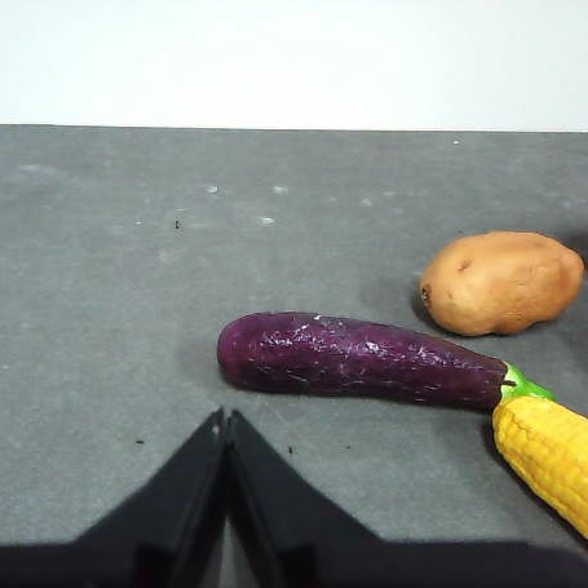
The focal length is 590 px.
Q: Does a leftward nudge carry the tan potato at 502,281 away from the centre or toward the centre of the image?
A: toward the centre
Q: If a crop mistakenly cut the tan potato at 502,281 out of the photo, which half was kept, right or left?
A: left
